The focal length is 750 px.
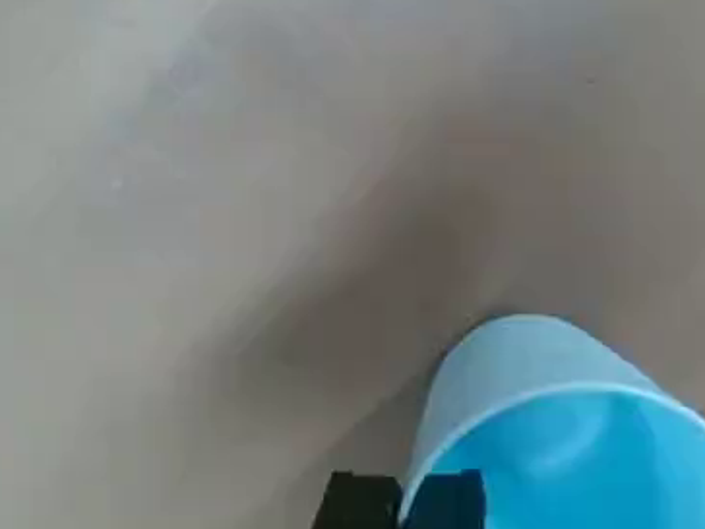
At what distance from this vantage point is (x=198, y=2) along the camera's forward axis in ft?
0.650

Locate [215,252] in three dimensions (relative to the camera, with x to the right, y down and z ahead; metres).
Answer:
(-0.037, -0.003, 0.215)

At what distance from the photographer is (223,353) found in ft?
0.733

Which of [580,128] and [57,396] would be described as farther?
[57,396]

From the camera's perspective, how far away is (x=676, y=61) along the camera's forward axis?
200mm

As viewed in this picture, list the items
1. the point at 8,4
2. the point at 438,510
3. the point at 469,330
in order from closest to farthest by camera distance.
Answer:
1. the point at 438,510
2. the point at 8,4
3. the point at 469,330

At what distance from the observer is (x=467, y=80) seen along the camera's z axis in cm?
20.2

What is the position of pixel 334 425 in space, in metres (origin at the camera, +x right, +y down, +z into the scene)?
(-0.005, 0.049, 0.230)

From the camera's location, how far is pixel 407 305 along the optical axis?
22.0cm

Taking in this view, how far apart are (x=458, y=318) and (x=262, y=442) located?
2.76 inches

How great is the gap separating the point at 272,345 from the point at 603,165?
0.358 ft

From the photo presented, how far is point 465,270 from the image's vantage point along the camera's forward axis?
0.217 meters

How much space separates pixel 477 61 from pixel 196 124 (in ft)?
0.252

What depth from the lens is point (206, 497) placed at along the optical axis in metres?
0.236

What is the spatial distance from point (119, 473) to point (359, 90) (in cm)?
13.4

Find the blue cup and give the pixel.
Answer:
[504,365]

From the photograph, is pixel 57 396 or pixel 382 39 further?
pixel 57 396

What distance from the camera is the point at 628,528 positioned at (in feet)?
0.598
